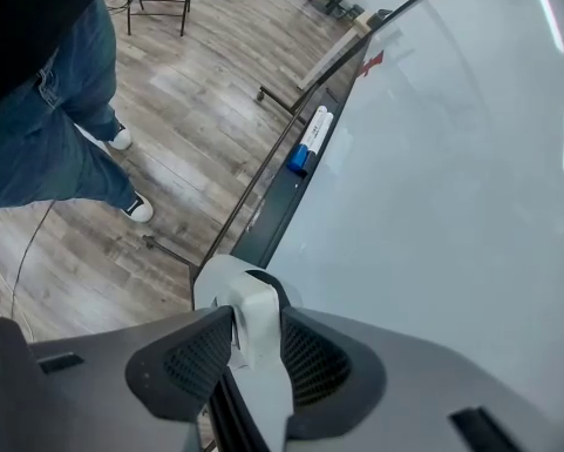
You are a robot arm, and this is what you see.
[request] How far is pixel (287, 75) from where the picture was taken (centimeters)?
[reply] The distance from the camera to pixel (287, 75) is 129.7 cm.
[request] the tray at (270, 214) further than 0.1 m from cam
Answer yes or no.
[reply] yes
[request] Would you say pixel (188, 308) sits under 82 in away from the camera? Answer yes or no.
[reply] yes
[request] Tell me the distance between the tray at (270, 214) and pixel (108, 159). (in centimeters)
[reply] As the crow flies, the tray at (270, 214) to pixel (108, 159) is 64.7 cm.
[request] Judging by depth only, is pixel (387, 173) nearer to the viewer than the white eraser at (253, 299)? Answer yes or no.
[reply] no
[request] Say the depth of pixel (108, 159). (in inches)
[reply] From where the picture was taken, pixel (108, 159) is about 16.3 in away.
